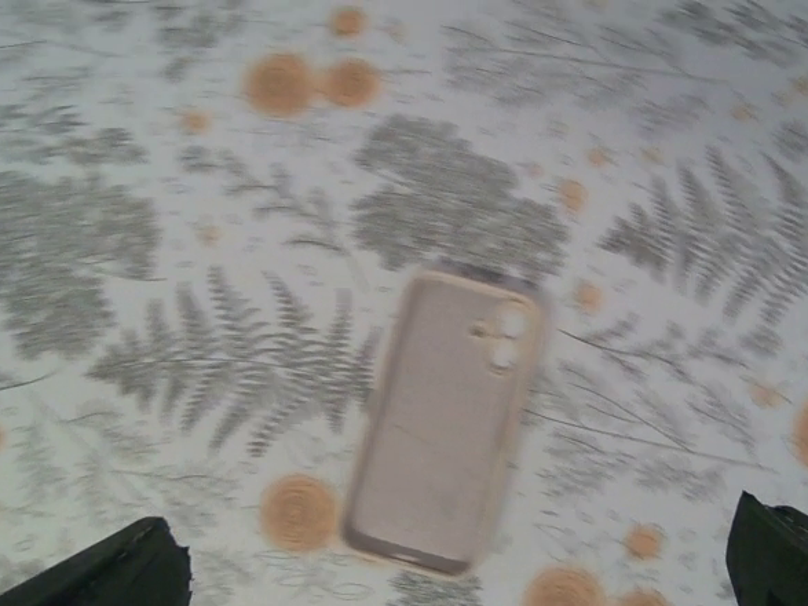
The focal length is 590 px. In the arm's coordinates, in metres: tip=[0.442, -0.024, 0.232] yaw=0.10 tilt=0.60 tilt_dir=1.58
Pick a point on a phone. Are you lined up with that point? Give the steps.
Phone: at (456, 372)
Where the gripper would land if it went straight down: (449, 466)
Error right in the image ≈ 0.005 m
Error up in the image ≈ 0.050 m
Image right, in the arm's axes = (cos(yaw), sin(yaw)) = (cos(0.10), sin(0.10)) = (0.995, 0.100)
Image up, in the arm's axes = (-sin(yaw), cos(yaw)) = (-0.100, 0.995)
Move = error right × image right + error up × image up = 0.005 × (0.995, 0.100) + 0.050 × (-0.100, 0.995) = (0.000, 0.050) m
Goal = tip + move = (0.442, -0.024) + (0.000, 0.050) = (0.442, 0.026) m
Distance to move = √(0.000² + 0.050²) = 0.050 m
Lined up (within 0.02 m)? 0.050 ≥ 0.02, so no
